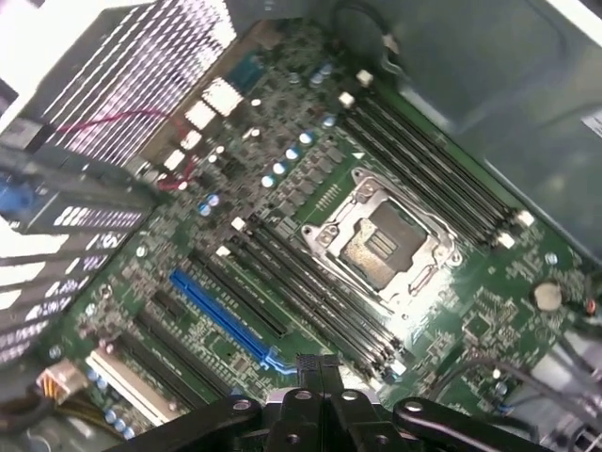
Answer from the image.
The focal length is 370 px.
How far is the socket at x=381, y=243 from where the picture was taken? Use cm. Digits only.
26.9
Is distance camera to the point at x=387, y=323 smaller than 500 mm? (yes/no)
Yes
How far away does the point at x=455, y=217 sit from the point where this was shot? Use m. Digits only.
0.267
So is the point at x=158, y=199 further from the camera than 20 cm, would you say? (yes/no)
Yes
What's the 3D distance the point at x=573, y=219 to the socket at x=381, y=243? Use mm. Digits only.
126
